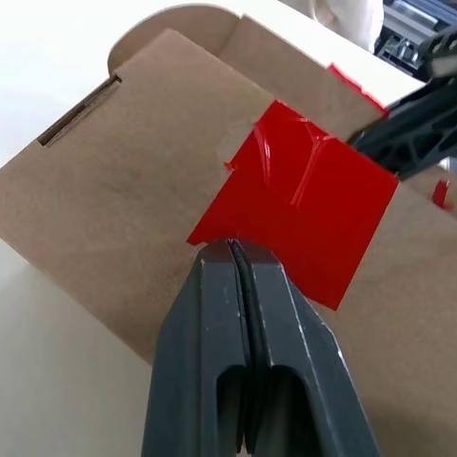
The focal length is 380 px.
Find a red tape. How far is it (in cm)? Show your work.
Location: (294, 199)
Edges: (229, 170), (371, 240)
Apparent span = sqrt((371 - 229)**2 + (240 - 170)**2) = 158 px
Actual span ~ 4.7 cm
Depth = focal length * actual span / apparent span = 380 * 4.7 / 158 = 11.3 cm
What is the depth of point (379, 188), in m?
0.116
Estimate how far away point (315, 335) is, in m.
0.063
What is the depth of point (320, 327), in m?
0.064
